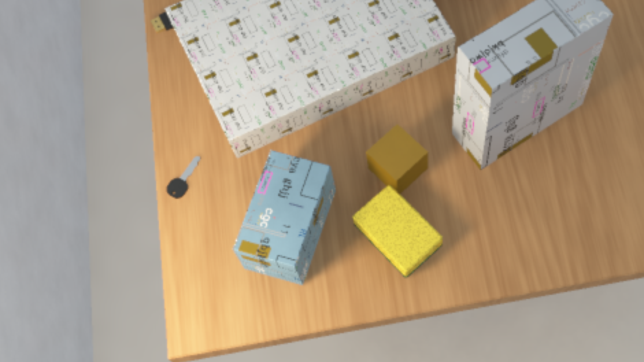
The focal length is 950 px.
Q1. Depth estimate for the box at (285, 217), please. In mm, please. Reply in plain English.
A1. The picture puts the box at (285, 217) at a depth of 1029 mm.

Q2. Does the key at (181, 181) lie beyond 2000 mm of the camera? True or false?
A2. false

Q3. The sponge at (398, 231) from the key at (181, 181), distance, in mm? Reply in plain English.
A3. The key at (181, 181) lies at a distance from the sponge at (398, 231) of about 265 mm.

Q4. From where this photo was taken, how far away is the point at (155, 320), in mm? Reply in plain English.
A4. The z-distance from the camera to the point at (155, 320) is 1926 mm.

